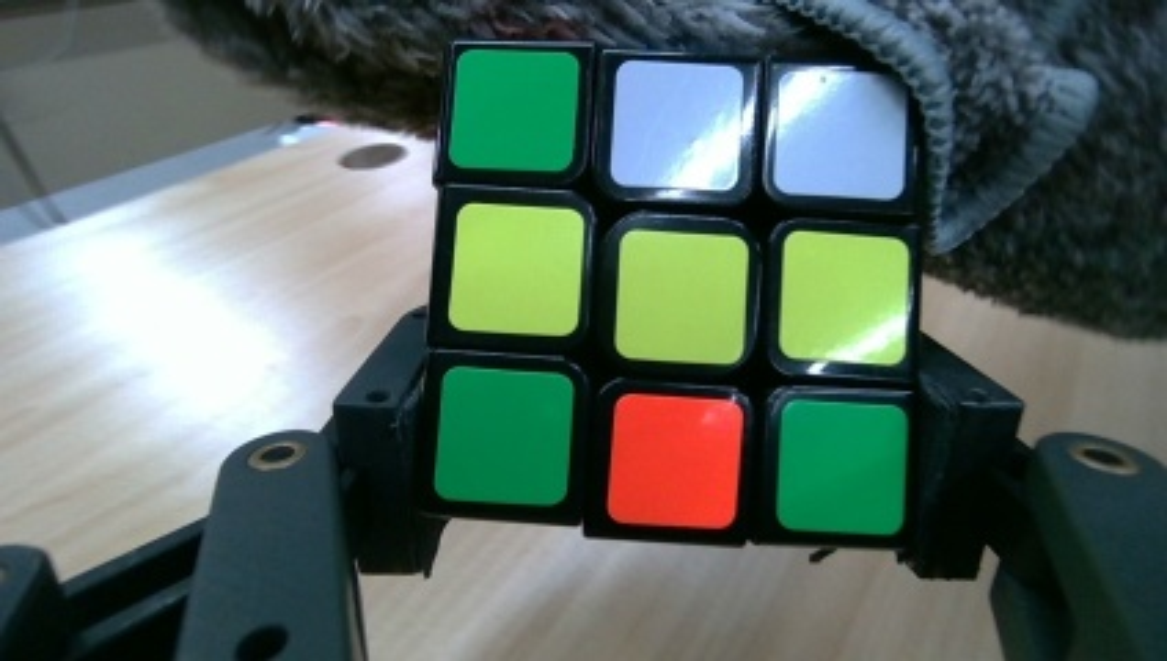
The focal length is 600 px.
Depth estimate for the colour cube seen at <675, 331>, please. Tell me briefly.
Around 3.0 inches.
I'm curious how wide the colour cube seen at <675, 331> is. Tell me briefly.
Approximately 2.4 inches.
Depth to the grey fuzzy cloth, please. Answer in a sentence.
The grey fuzzy cloth sits about 3.5 inches away.
